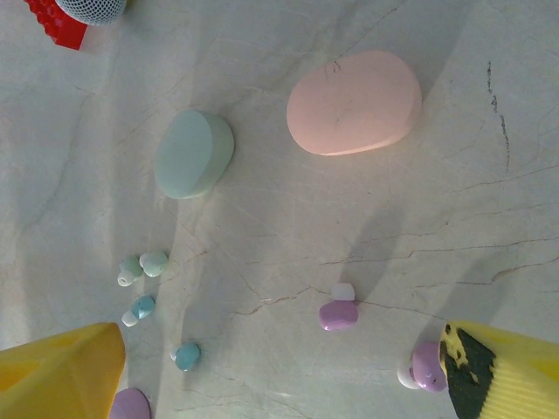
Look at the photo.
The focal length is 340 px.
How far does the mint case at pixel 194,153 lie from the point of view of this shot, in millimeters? 201
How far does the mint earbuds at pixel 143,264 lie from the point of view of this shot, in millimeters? 263
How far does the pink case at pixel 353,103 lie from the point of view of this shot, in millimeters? 145
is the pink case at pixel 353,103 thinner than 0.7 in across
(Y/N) N
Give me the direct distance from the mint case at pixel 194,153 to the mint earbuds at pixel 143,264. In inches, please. 4.4
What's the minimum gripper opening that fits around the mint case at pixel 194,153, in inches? 1.8
